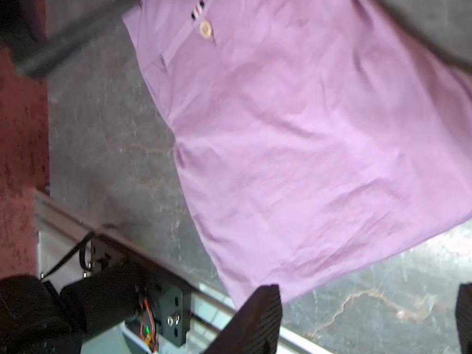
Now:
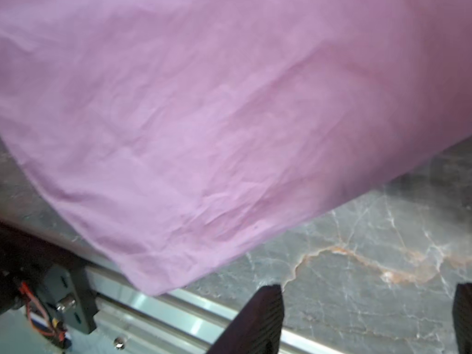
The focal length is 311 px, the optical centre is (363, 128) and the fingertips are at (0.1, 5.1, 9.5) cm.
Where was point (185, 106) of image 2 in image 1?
[301, 196]
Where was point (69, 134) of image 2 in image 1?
[227, 202]
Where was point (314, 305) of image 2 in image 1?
[352, 332]
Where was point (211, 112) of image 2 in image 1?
[314, 201]
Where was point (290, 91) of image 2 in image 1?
[358, 197]
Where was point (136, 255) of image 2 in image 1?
[242, 283]
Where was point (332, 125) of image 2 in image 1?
[378, 218]
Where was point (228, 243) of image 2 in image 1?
[309, 279]
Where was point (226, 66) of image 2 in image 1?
[327, 180]
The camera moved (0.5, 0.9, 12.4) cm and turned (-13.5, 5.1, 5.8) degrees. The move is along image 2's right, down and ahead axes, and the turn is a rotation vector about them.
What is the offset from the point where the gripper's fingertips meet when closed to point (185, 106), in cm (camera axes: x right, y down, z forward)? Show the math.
Same point in image 1: (301, 196)
Lens distortion: small
Without the rotation = (301, 196) rotated by (13.5, -5.1, -5.8) degrees = (277, 130)
Parallax in x = 277 - 185 = 92 px
Pixels from centre = 277 - 363 = -86 px
Depth = (focal length * move right - pixels from centre * move ahead) / parallax = (311 * 0.5 - (-86) * 12.4) / 92 = (155.5 - (-1066.4)) / 92 = 1221.9 / 92 = 13.3 cm
Right of the camera = (x - centre x) * depth / focal length = (185 - 363) * 13.3 / 311 = -7.6 cm
Down from the camera = (y - centre y) * depth / focal length = (106 - 128) * 13.3 / 311 = -0.9 cm
From the fingertips = (right, down, depth) - fingertips = (-7.6, -0.9, 13.3) - (0.1, 5.1, 9.5) = (-7.7, -6.0, 3.8) cm
Between the fingers? no
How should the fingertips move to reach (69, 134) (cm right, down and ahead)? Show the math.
Same point in image 1: (227, 202)
Lens distortion: small
Without the rotation = (227, 202) rotated by (13.5, -5.1, -5.8) degrees = (202, 144)
Parallax in x = 202 - 69 = 133 px
Pixels from centre = 202 - 363 = -161 px
Depth = (focal length * move right - pixels from centre * move ahead) / parallax = (311 * 0.5 - (-161) * 12.4) / 133 = (155.5 - (-1996.4)) / 133 = 2151.9 / 133 = 16.2 cm
Right of the camera = (x - centre x) * depth / focal length = (69 - 363) * 16.2 / 311 = -15.3 cm
Down from the camera = (y - centre y) * depth / focal length = (134 - 128) * 16.2 / 311 = 0.3 cm
From the fingertips = (right, down, depth) - fingertips = (-15.3, 0.3, 16.2) - (0.1, 5.1, 9.5) = (-15.4, -4.8, 6.7) cm
Between the fingers? no
